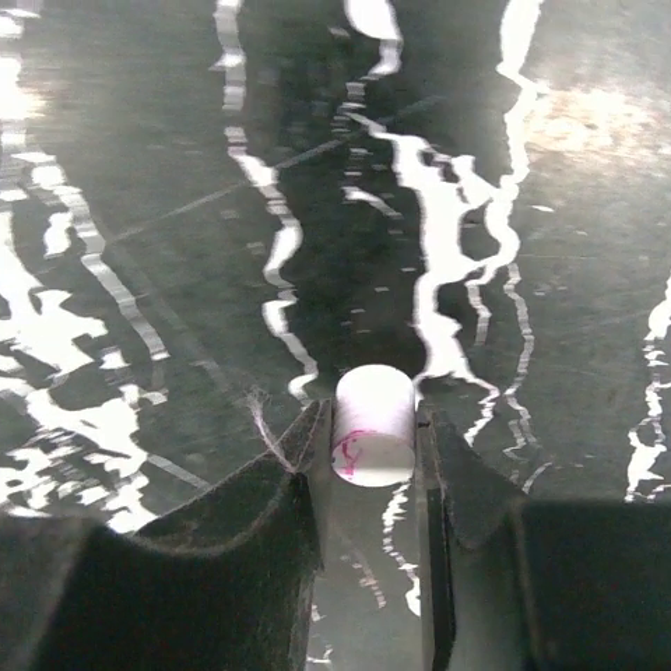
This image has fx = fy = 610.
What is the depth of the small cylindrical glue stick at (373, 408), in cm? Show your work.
True span ≈ 2.9 cm
Endpoints: (373, 365), (373, 487)
Span in the image = 487 - 365 = 122 px
Depth = focal length * true span / span in the image = 610 * 2.9 / 122 = 14.5 cm
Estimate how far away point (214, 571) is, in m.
0.051
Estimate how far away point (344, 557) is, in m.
0.212
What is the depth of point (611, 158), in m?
0.117
